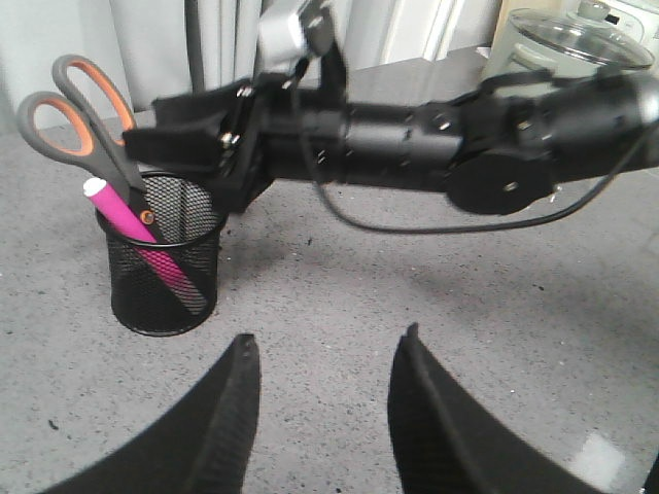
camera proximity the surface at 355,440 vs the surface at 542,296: the surface at 355,440
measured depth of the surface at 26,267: 0.410 m
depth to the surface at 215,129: 0.291 m
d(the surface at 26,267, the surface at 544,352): 0.444 m
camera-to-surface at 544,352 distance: 0.457 m
